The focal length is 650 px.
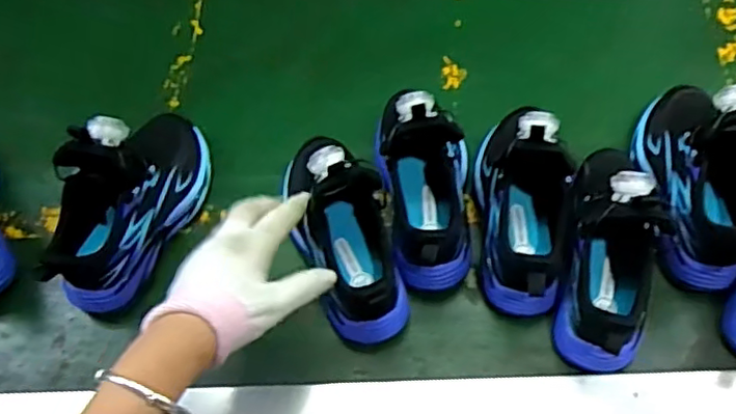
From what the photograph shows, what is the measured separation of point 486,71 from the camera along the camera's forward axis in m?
0.704

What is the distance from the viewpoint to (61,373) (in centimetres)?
55.5

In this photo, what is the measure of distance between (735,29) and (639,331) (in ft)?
1.273

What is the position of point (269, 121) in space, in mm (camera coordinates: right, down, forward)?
(-98, -84, 671)

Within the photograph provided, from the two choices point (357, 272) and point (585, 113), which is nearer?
point (357, 272)

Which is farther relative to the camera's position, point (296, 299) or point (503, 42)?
point (503, 42)

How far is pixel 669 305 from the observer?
556 millimetres

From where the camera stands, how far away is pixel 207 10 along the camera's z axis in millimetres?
776

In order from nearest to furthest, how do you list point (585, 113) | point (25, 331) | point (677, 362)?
point (677, 362)
point (25, 331)
point (585, 113)

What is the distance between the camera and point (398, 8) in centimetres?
75.7

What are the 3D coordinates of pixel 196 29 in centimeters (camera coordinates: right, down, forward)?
(-19.0, -19.6, 75.9)

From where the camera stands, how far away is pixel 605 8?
0.738 metres

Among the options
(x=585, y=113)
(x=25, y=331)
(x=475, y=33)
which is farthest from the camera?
(x=475, y=33)

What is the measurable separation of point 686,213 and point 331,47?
1.316ft

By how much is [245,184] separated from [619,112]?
1.245 ft

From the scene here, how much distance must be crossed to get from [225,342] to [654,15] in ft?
1.936

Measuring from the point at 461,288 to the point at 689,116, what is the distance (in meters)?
0.259

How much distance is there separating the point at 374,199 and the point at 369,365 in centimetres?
14.1

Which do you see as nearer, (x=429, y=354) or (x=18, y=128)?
(x=429, y=354)

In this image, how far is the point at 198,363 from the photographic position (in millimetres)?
412

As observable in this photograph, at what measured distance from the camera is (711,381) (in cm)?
51.8

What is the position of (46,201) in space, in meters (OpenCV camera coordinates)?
(-0.319, -0.003, 0.665)

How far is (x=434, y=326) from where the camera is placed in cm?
57.0
